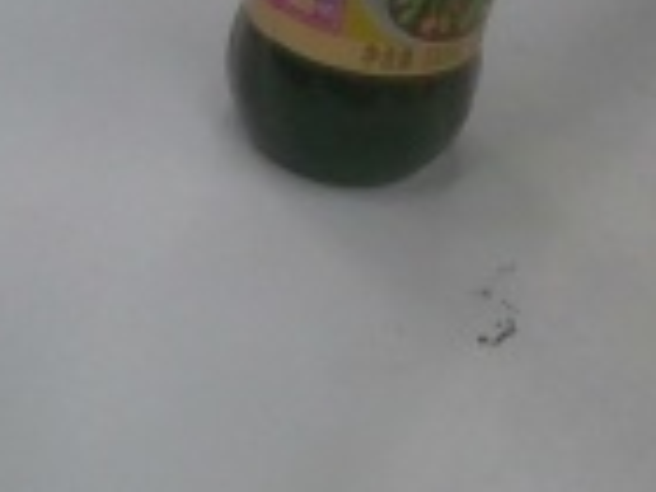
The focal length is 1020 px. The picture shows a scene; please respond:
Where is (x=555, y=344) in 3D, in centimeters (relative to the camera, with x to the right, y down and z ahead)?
(5.3, 2.3, 24.0)

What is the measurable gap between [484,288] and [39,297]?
106mm

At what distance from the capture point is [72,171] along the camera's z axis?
0.256 meters

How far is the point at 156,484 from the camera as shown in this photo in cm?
19.0

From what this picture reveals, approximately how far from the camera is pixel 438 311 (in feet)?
0.791

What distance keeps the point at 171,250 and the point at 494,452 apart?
3.48 inches

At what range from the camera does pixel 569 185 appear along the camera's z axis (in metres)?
0.289

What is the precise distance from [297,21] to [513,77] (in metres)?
0.108

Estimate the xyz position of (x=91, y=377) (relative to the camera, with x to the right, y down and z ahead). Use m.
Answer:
(-0.049, 0.027, 0.207)

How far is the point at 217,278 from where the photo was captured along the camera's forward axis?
0.236 m

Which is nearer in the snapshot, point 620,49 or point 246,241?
point 246,241

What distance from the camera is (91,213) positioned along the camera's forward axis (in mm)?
245

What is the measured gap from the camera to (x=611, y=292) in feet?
0.845

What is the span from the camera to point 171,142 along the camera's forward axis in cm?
27.2

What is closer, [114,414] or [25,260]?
[114,414]

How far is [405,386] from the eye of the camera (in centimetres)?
22.1

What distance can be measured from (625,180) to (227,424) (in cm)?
15.0

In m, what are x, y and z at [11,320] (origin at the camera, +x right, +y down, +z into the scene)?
(-0.068, 0.016, 0.215)

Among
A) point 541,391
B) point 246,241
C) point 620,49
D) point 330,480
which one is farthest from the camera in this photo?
point 620,49

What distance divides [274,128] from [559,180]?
0.084 metres

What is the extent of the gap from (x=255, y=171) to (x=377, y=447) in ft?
0.302

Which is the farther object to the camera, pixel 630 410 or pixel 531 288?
pixel 531 288

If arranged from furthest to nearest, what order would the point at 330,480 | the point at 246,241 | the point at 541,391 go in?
1. the point at 246,241
2. the point at 541,391
3. the point at 330,480
